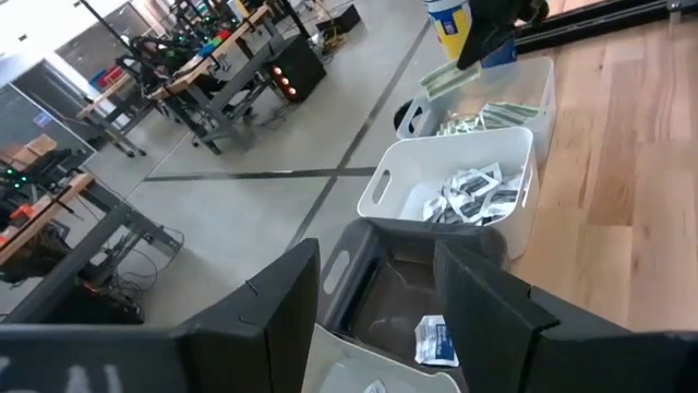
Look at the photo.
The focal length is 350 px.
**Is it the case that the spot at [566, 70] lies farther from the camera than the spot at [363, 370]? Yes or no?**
Yes

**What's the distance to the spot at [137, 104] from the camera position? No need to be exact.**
208 in

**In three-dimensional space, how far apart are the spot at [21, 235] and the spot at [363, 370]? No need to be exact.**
107 in

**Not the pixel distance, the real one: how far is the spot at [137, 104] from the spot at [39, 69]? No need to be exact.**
45 in

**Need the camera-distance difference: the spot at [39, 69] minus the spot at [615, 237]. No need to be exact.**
162 in

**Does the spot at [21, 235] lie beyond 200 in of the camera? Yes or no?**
No

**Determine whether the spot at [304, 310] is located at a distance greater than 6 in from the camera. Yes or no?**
No

